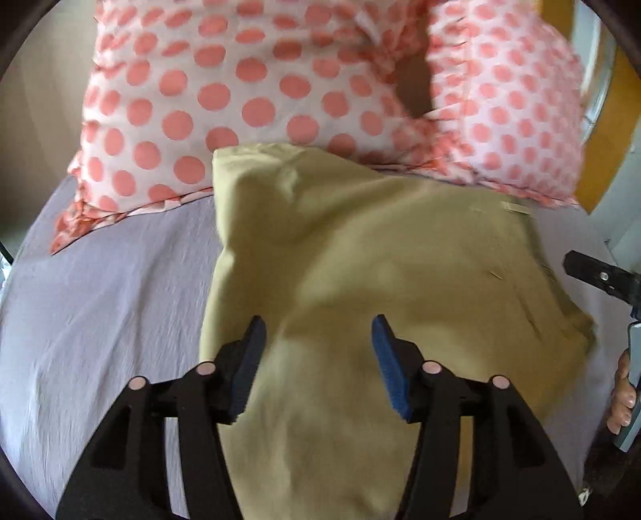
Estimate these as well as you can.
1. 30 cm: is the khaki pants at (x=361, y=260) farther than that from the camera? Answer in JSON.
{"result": false}
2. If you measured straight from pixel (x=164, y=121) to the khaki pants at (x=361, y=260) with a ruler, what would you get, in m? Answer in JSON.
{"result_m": 0.201}
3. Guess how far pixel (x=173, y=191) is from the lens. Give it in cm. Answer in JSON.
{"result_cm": 19.2}
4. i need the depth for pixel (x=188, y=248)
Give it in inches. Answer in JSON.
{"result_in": 6.9}
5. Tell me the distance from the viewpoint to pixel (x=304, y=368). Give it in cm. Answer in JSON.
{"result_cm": 11.5}
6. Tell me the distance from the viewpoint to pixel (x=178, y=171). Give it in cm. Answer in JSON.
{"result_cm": 18.2}
